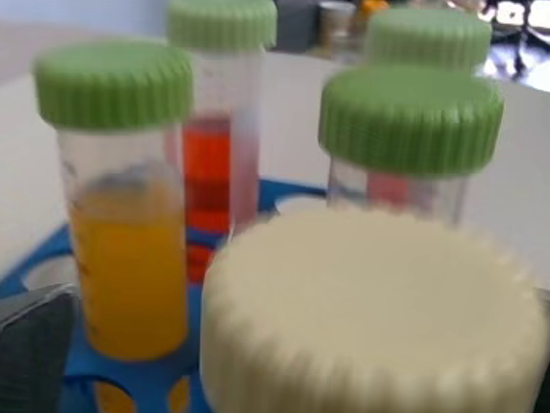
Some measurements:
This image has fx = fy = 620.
(1) Depth of the spot at pixel [166, 197] from the viewer (meters)?
Solution: Somewhere near 0.152 metres.
(2) Depth of the cap at pixel [375, 342] from the viewer (meters)?
Solution: Somewhere near 0.061 metres.
(3) Depth of the spot at pixel [345, 109] from the viewer (meters)?
Solution: Somewhere near 0.122 metres.
(4) Depth of the spot at pixel [98, 62] from the viewer (meters)?
Solution: Somewhere near 0.136 metres.
(5) Depth of the spot at pixel [118, 410] from the viewer (meters)?
Solution: Somewhere near 0.154 metres.
(6) Depth of the spot at pixel [396, 87] from the viewer (meters)?
Solution: Somewhere near 0.131 metres.
(7) In three-dimensional space, how far apart are the spot at pixel [245, 377] and the cap at pixel [375, 342] (meters)?
Solution: ~0.013 metres
(8) How much distance separates the camera from the spot at pixel [150, 374] (meters)?
Solution: 0.158 metres.
